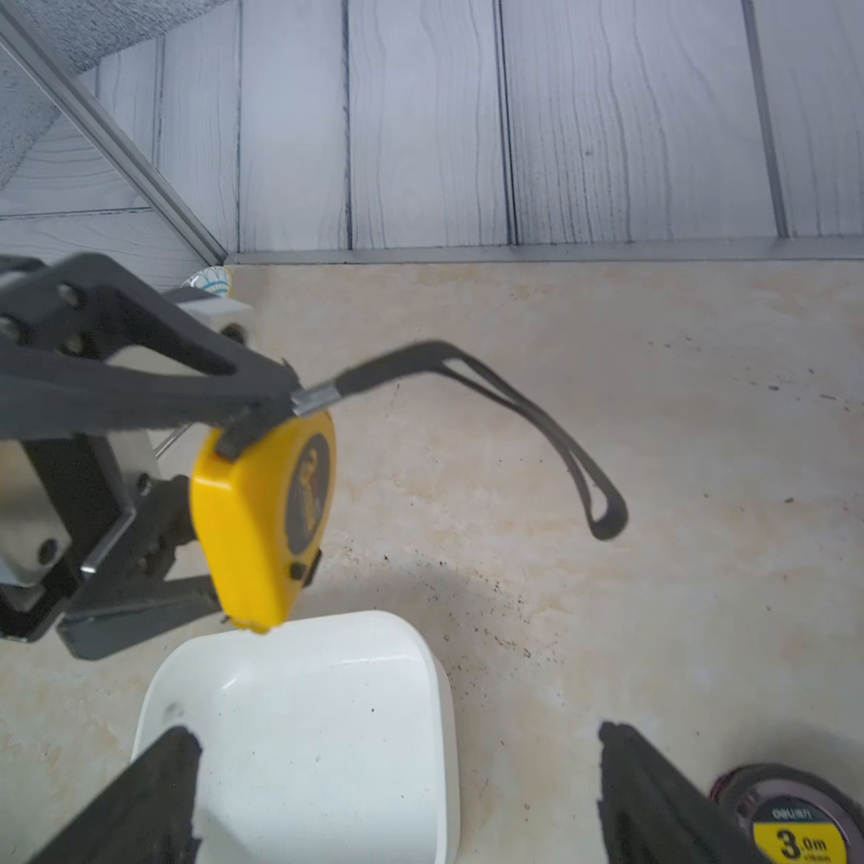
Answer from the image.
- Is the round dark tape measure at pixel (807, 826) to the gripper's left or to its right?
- right
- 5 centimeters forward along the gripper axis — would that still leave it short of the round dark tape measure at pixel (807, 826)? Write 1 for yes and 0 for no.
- 1
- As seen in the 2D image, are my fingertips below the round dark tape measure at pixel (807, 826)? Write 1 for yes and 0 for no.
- 0
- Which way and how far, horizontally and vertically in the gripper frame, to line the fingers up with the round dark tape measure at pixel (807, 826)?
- 18.5 centimeters right, 15.0 centimeters down
